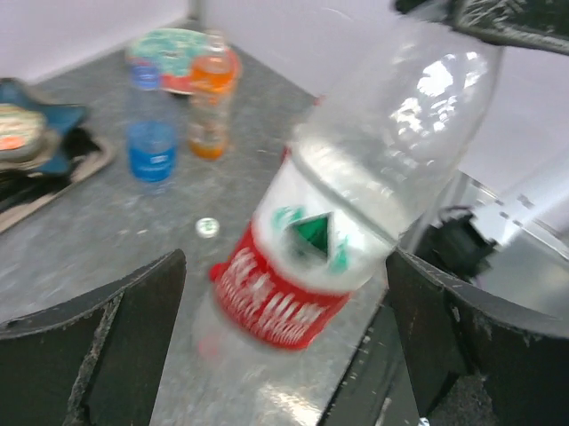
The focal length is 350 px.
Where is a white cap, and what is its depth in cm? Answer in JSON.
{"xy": [206, 226], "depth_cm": 53.5}
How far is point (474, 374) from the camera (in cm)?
8.0
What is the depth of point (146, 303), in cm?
10.8
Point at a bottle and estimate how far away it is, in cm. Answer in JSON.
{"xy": [151, 130], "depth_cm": 44.4}
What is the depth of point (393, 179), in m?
0.132
